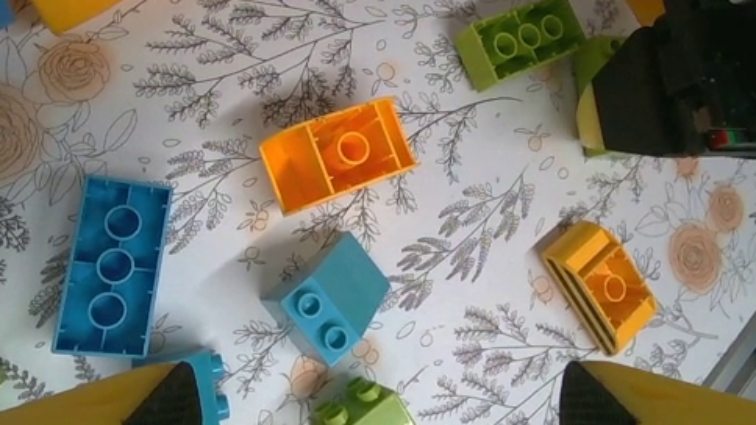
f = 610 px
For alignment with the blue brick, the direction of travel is left.
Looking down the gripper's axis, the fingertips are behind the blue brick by 11.5 centimeters.
